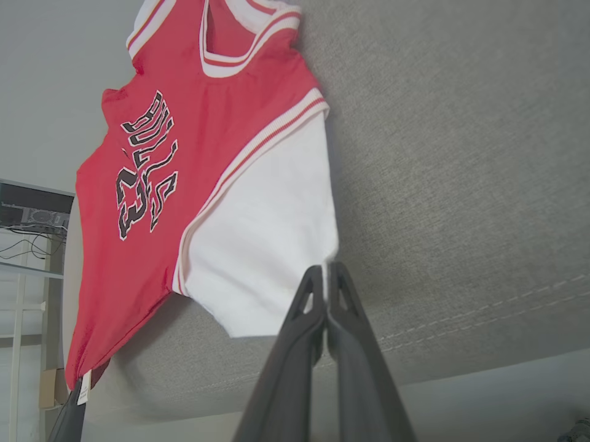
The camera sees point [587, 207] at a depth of 8.5 cm.
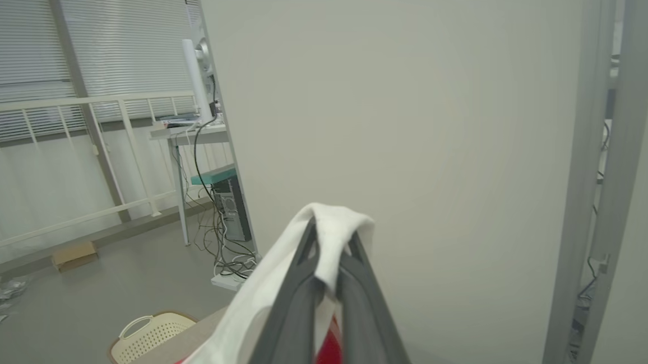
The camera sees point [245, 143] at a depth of 85.3 cm.
